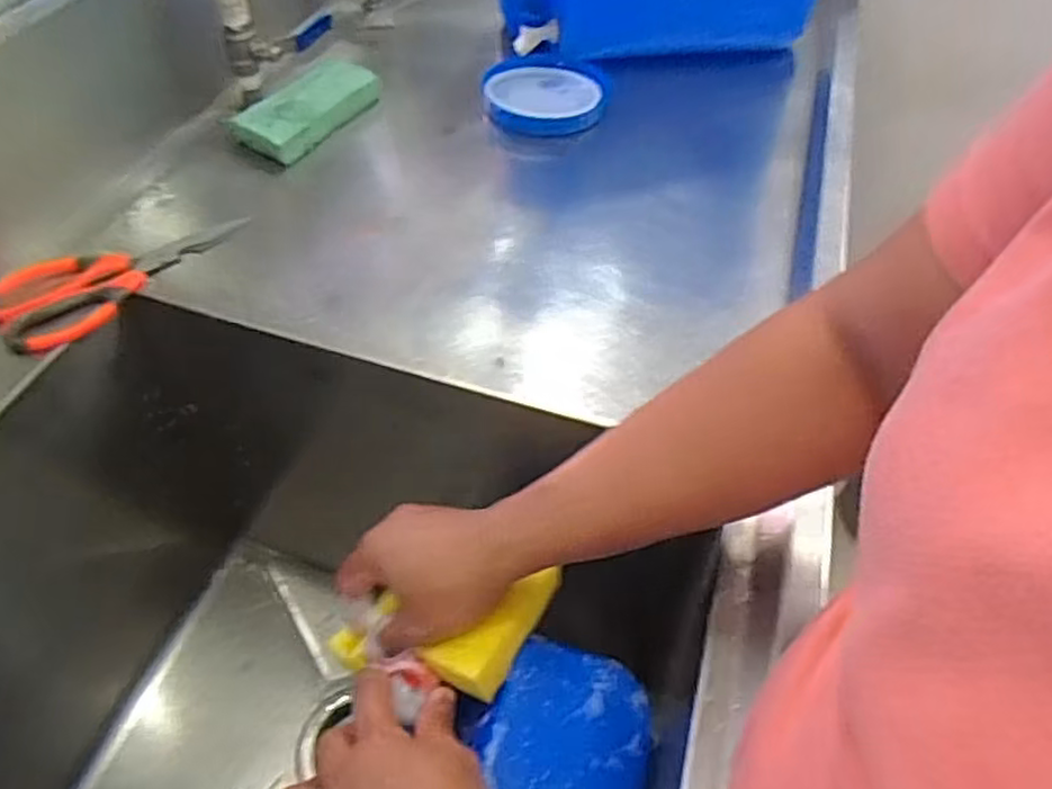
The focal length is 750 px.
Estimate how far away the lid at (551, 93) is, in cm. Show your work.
Edge pixels: (482, 97), (606, 97)
Physical size ≈ 12.3 cm
Size in the image = 606 - 482 = 124 px
Depth = focal length · physical size / size in the image = 750 · 12.3 / 124 = 74.4 cm
